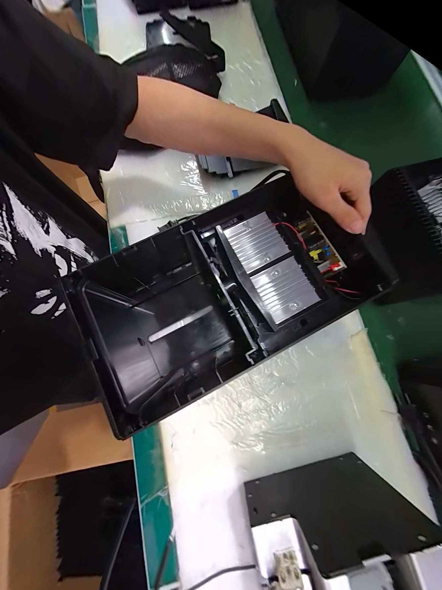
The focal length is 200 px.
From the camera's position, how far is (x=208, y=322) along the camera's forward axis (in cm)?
35.5

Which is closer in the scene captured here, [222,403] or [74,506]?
[222,403]

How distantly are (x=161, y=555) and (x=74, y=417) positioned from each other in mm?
560

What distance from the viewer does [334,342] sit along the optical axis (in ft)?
1.126

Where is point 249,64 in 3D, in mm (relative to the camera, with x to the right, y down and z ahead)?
(70, -571, 491)

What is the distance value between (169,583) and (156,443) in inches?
7.10

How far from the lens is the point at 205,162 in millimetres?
374

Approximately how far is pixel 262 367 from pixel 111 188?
453mm

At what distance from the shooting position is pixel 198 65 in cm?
47.4

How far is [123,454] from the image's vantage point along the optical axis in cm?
58.5

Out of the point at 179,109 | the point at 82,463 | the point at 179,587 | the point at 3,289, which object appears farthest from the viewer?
the point at 82,463

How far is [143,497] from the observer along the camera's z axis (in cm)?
30.5

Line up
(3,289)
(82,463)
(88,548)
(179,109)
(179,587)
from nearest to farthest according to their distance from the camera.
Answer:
(3,289)
(179,109)
(179,587)
(82,463)
(88,548)

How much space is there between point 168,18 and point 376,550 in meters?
1.059

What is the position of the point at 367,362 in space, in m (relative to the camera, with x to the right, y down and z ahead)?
(0.257, 0.118, 0.347)

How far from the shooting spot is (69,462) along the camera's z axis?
22.83 inches

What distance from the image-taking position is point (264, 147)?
22.4 centimetres

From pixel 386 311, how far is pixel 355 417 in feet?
0.662

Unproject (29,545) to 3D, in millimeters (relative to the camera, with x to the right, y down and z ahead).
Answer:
(-548, 717, 567)

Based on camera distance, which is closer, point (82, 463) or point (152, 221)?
point (152, 221)

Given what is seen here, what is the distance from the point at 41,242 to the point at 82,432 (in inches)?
26.84

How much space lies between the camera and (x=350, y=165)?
8.44 inches

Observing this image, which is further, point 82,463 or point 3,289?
point 82,463
